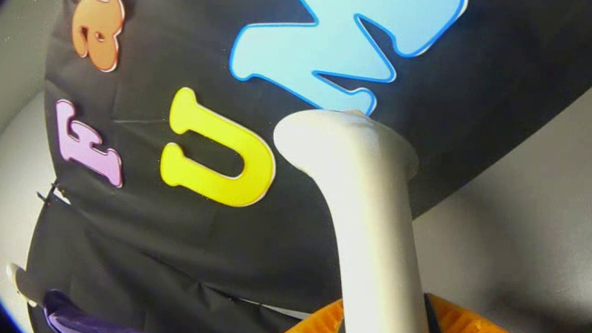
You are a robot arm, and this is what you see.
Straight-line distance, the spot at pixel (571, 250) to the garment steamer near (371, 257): 12.6 cm.
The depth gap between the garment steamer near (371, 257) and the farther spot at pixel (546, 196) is 4.0 cm.
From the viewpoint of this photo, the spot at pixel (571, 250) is 10.8 cm away.
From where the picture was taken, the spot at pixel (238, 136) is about 64.7 cm away.
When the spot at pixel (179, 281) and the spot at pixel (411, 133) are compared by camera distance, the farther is the spot at pixel (179, 281).
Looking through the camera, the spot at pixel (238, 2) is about 44.5 cm away.
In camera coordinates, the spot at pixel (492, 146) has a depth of 49.1 cm.
